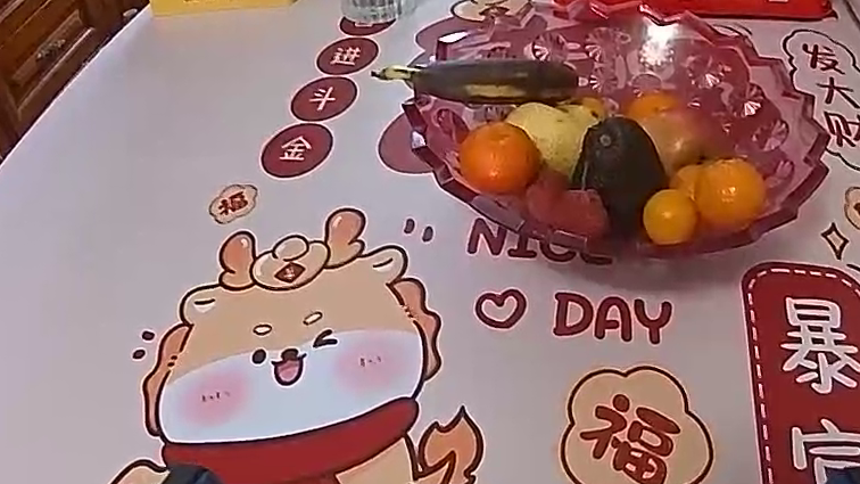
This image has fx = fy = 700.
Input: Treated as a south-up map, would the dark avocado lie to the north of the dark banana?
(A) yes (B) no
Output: A
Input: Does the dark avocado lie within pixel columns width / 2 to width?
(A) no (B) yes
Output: B
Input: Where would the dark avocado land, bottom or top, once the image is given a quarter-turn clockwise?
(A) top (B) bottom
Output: B
